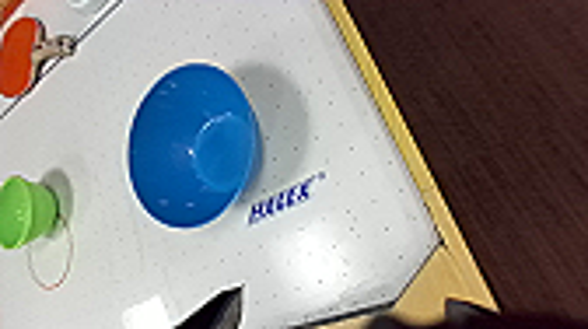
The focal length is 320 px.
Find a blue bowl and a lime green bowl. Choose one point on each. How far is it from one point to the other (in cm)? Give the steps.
Blue bowl: pixel (194, 134), depth ≈ 37.1 cm
Lime green bowl: pixel (26, 197), depth ≈ 48.4 cm
Difference in the image plane ≈ 30.6 cm
Depth difference = 48.4 - 37.1 = 11.3 cm
Distance = √(difference in the image plane² + depth difference²) = √(30.6² + 11.3²) = 32.6 cm
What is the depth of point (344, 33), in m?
0.290
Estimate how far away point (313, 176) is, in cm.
31.2
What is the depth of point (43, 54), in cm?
52.7
